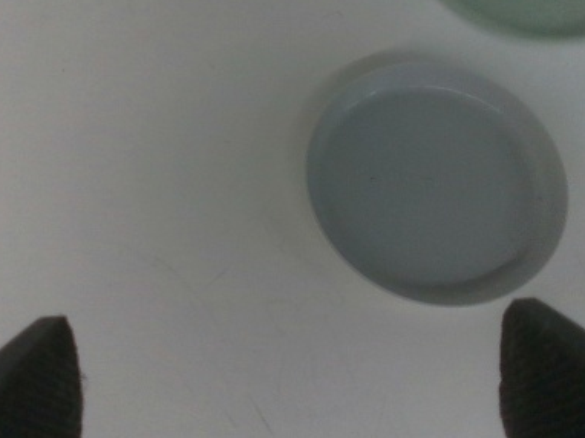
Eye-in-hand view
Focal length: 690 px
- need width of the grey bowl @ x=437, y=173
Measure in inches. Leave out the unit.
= 7.6
